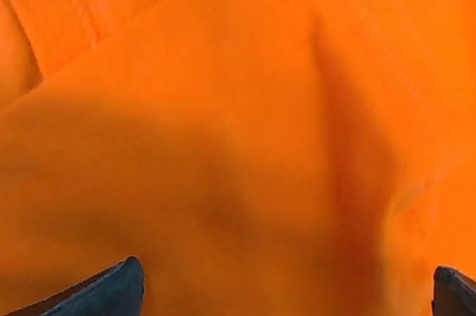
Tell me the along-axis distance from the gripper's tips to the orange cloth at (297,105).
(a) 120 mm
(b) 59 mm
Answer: b
